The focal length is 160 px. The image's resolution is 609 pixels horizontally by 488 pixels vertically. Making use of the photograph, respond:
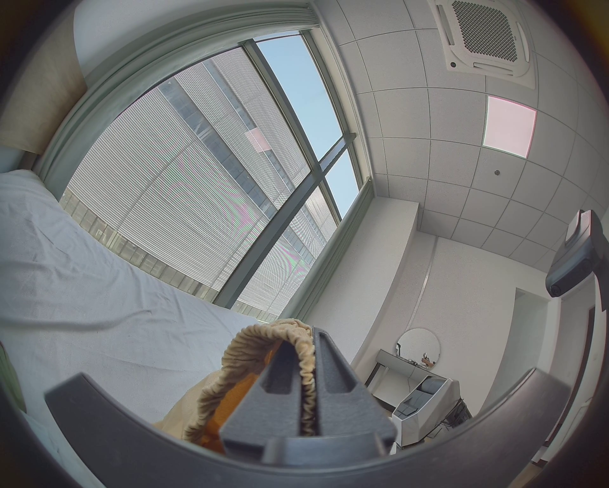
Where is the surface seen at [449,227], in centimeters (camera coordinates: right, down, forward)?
(250.2, -29.5, 225.4)

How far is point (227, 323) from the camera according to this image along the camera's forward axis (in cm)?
93.8

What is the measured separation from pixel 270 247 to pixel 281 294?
2.199 feet

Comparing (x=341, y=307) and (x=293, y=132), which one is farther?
(x=341, y=307)

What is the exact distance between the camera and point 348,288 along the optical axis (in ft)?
6.772

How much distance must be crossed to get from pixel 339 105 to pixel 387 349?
11.508ft

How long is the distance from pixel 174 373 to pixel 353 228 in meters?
2.426

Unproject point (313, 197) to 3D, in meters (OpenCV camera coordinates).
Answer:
(0.102, -0.555, 1.876)

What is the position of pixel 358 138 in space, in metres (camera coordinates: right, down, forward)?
(0.767, -1.514, 2.030)

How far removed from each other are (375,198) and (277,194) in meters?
1.964

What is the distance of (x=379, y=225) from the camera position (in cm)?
241.7

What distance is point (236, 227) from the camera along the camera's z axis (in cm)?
129.5

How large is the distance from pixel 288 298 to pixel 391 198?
7.635 feet

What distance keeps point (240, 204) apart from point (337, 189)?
142.0 centimetres

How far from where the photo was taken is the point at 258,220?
144.7cm

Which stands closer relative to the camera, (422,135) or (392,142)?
(422,135)

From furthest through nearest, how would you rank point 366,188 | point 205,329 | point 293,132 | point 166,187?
point 366,188 > point 293,132 > point 166,187 > point 205,329

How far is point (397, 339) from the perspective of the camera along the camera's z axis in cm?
208.4

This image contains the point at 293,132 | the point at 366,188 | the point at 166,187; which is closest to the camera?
the point at 166,187

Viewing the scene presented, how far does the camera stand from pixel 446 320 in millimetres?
1889

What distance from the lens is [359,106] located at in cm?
159.4

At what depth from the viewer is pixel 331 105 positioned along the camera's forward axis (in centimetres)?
170.6

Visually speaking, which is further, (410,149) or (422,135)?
(410,149)
